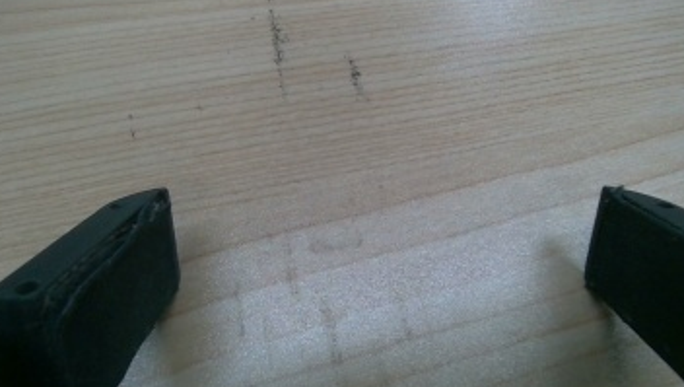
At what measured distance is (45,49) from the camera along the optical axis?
0.405 ft

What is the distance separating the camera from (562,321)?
92mm

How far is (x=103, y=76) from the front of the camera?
0.119 meters

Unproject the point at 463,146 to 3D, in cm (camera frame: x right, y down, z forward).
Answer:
(3.2, -1.2, 11.0)

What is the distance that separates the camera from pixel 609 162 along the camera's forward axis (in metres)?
0.108

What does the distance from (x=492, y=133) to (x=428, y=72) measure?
25mm

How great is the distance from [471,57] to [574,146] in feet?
0.125

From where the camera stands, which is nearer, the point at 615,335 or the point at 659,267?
the point at 659,267

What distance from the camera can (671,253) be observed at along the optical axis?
0.067m

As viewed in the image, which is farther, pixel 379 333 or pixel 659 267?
pixel 379 333

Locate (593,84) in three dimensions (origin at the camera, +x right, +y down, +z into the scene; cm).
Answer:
(7.1, -3.1, 11.9)

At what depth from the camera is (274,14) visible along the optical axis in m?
0.130

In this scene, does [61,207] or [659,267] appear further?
[61,207]

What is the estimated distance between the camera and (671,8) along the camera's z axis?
0.132 m

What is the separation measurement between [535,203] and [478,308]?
0.100 feet

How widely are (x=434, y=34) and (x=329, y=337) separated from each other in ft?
0.303

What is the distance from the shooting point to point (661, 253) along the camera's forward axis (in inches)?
2.73

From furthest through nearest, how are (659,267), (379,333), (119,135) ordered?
(119,135), (379,333), (659,267)

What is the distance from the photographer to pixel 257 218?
10.1 cm

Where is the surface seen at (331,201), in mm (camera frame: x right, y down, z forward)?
(-3, 2, 104)

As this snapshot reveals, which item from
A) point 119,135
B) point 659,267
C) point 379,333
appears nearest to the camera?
point 659,267
